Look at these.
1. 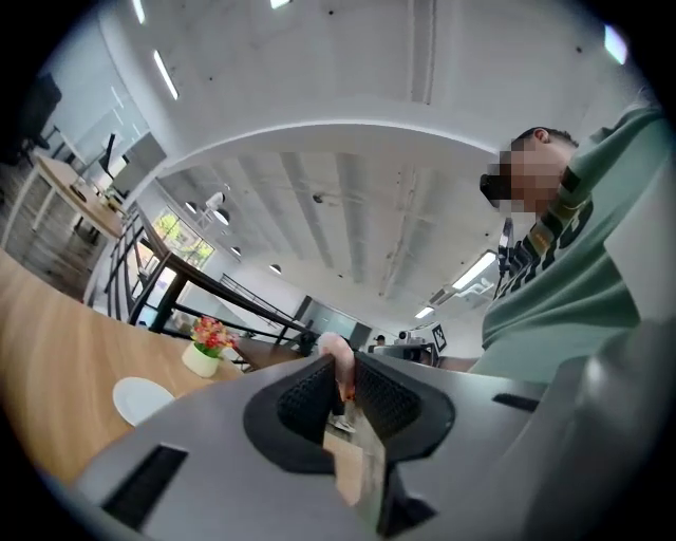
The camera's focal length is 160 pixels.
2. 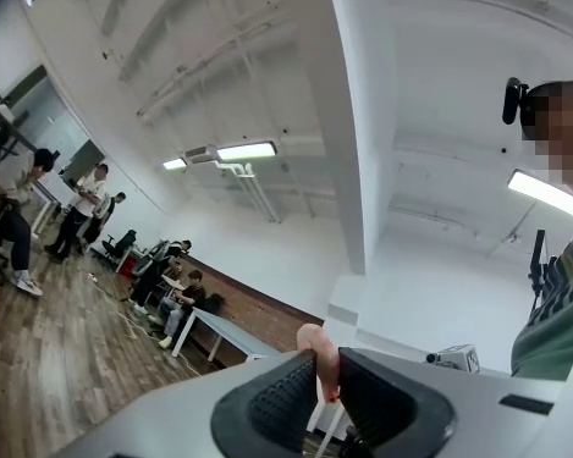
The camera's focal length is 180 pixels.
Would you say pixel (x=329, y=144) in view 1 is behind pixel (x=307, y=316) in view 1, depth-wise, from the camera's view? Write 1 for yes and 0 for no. 0
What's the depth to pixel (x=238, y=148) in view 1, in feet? 4.0 feet.
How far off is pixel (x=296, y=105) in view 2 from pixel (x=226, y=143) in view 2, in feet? 5.8 feet.
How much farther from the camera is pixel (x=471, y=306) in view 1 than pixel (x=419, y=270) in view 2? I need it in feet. 4.4 feet.
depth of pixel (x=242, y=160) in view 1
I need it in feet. 10.3 feet.
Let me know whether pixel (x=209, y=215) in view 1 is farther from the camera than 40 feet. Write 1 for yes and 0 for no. 0
